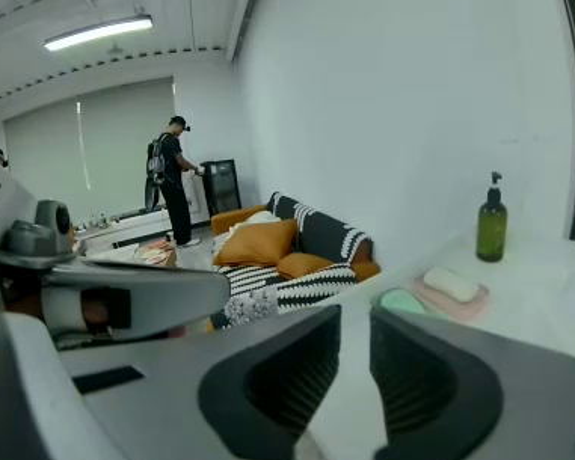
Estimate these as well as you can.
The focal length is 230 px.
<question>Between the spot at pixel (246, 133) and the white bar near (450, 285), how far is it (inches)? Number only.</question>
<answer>136.8</answer>
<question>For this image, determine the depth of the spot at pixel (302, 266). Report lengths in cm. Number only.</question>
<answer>101.2</answer>
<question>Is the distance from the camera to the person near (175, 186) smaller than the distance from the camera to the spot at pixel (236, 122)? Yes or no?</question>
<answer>Yes</answer>
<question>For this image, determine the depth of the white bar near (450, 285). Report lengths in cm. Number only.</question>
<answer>30.7</answer>
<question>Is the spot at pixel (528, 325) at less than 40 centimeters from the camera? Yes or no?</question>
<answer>Yes</answer>
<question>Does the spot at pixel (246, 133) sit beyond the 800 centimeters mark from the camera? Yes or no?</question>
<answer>No</answer>
